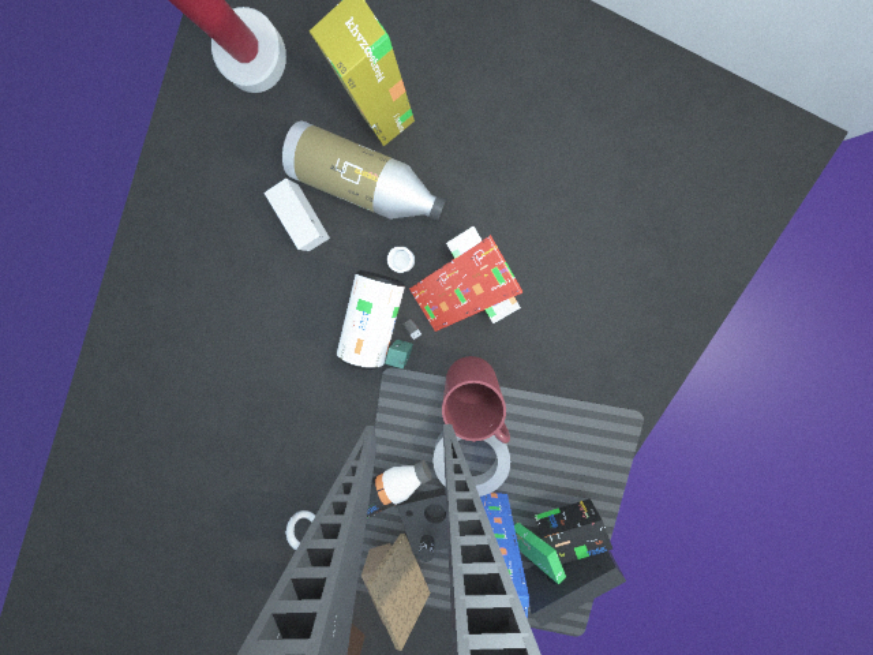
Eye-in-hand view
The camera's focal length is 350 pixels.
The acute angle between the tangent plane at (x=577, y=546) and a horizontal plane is 0 deg.
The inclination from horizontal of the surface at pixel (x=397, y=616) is 66 deg.
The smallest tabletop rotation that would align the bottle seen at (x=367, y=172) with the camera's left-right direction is 22 deg.
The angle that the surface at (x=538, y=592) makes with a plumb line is 0 deg.
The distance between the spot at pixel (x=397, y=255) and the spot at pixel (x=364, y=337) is 12.5 cm.
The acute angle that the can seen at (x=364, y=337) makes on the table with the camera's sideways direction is 74 deg.
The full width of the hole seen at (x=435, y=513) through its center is 3.3 cm.
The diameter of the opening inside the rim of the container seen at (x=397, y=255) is 2.7 cm.
